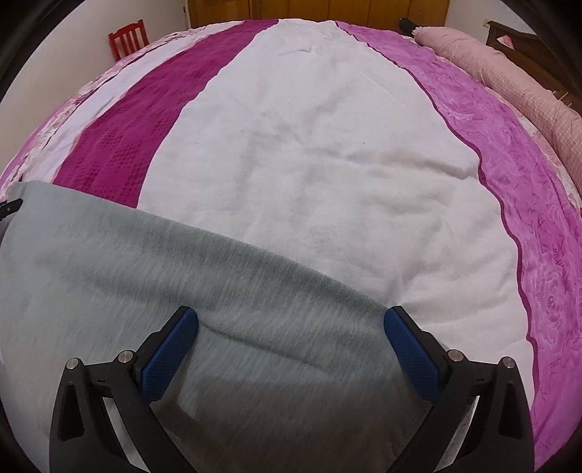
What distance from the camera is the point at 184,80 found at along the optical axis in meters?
0.220

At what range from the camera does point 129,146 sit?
5.91 inches

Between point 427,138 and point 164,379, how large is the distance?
240 mm

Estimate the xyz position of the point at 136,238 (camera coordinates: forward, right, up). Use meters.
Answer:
(0.102, -0.086, 0.004)

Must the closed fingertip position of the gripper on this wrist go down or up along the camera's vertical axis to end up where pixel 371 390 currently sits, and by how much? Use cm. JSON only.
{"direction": "down", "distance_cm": 2.7}

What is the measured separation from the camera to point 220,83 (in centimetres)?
20.0

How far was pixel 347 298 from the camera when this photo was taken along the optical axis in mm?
95

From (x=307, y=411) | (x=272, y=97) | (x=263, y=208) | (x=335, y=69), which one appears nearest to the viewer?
(x=307, y=411)

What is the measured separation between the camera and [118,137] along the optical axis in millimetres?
161

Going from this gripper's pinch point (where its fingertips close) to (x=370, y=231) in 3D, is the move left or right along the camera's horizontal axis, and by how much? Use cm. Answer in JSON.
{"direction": "right", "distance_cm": 4.0}

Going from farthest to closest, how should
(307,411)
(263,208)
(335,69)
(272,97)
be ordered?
(335,69) → (272,97) → (263,208) → (307,411)

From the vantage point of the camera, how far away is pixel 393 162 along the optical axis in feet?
0.451

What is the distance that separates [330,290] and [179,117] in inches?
7.69

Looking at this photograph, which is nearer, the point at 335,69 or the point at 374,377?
the point at 374,377

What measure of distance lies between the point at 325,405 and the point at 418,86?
1.198 ft

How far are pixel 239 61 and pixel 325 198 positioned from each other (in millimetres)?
291

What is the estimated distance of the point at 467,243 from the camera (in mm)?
110

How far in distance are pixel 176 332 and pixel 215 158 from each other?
11.1 centimetres

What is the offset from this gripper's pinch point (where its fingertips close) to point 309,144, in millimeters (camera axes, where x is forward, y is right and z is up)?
(13, 11, 105)

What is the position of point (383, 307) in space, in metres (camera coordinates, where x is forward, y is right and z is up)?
(0.096, 0.043, -0.030)

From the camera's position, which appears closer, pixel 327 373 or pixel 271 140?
pixel 327 373

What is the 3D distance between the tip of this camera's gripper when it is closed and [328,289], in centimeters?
4.1

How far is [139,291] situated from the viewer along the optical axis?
9.3 cm

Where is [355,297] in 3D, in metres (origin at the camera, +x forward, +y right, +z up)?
(0.096, 0.029, -0.024)

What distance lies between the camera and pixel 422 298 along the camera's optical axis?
97mm

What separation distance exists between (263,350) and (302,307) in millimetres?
25

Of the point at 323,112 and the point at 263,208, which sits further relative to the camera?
the point at 323,112
